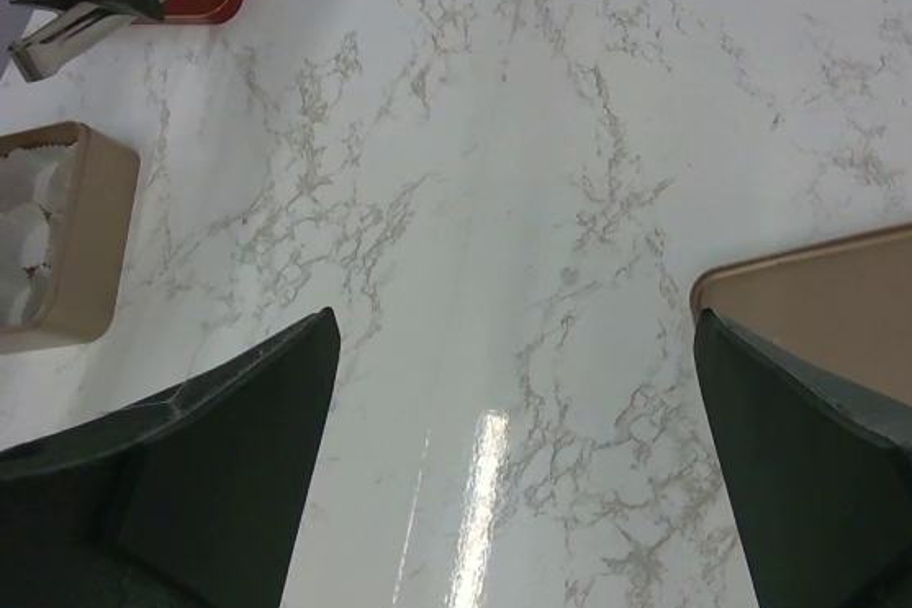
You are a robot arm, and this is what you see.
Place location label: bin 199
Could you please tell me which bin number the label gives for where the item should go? The item should go in bin 199.
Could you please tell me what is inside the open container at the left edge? White, crinkled paper-like liners are inside the open tan container.
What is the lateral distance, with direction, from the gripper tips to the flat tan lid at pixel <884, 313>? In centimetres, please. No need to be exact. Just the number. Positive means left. -22
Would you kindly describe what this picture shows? Two dark gripper fingers reach over a pale, veined surface, with an open tan container on the left, a flat tan object on the right, and a metallic item and a red object at the upper left.
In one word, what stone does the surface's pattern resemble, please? Marble
